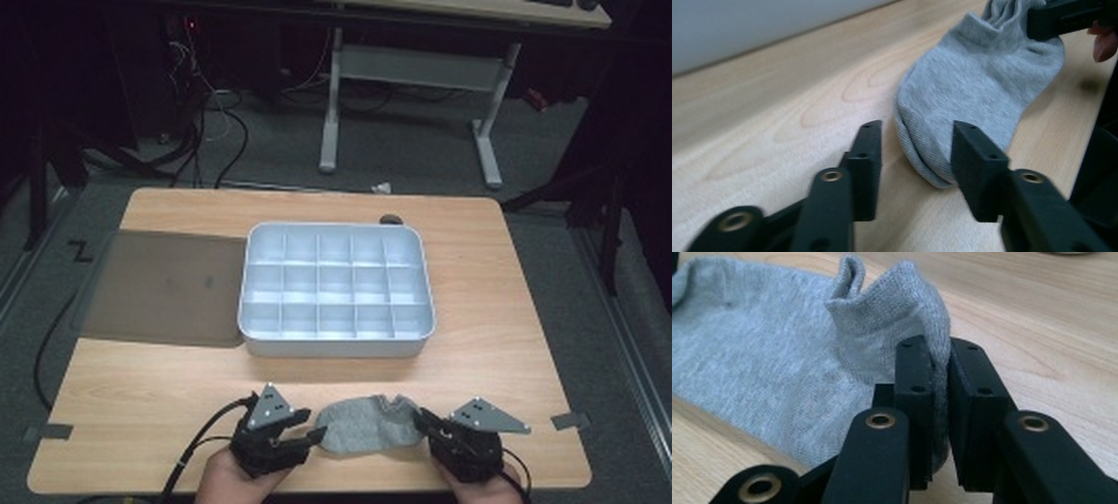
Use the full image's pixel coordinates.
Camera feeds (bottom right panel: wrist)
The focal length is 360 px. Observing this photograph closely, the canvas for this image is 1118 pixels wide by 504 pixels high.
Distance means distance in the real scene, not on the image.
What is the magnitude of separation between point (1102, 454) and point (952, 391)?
2.85 inches

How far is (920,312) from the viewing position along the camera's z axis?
3.79 inches

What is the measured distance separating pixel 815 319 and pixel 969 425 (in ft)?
0.345

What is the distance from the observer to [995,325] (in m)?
0.159

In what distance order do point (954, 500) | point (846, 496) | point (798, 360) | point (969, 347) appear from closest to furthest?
point (846, 496) → point (969, 347) → point (954, 500) → point (798, 360)

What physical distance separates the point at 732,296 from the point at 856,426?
14.0cm

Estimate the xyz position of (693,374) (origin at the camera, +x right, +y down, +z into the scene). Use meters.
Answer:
(-0.088, -0.002, 0.158)

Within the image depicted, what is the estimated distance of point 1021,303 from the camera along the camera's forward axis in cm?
16.3

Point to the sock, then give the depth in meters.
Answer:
(767, 355), 0.155 meters

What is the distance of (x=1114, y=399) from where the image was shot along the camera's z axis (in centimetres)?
13.2

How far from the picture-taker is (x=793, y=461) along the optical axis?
12.7cm

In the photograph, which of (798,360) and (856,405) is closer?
(856,405)

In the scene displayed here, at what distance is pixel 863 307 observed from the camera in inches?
4.28

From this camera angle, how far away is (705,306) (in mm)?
176

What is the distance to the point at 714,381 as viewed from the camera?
15.2 cm

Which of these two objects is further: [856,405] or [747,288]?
[747,288]

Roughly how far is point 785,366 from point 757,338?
0.027 meters

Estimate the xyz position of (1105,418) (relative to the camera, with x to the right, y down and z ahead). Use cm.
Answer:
(7.8, 1.5, 12.9)
